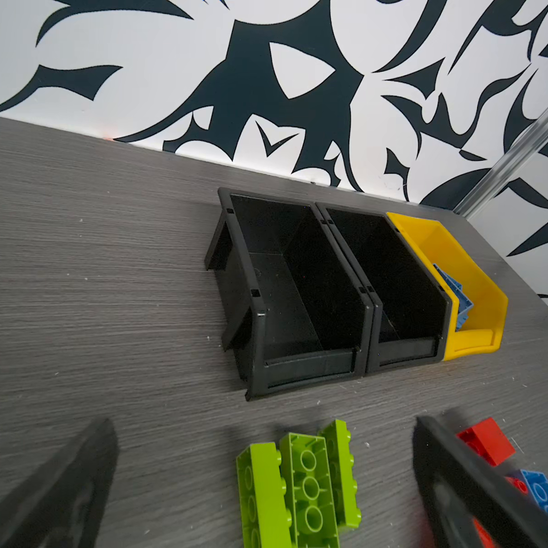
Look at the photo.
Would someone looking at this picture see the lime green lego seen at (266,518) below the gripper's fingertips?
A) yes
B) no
A)
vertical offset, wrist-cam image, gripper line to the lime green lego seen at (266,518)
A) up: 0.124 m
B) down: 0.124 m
B)
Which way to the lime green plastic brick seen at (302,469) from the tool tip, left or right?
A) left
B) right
B)
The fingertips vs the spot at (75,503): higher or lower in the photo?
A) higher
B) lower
A)
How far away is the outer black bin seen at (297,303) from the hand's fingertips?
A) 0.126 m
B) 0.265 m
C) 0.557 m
B)
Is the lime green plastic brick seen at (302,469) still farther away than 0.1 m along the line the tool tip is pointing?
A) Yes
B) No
B)
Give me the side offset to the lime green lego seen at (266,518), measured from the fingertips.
right: 0.005 m
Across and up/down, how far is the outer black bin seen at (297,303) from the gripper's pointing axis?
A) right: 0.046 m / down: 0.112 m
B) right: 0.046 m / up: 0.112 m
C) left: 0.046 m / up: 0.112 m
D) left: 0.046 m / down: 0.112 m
A)
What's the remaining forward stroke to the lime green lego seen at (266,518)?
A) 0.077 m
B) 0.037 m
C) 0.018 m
B)
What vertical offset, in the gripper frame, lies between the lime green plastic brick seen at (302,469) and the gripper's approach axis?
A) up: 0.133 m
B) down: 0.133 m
B)
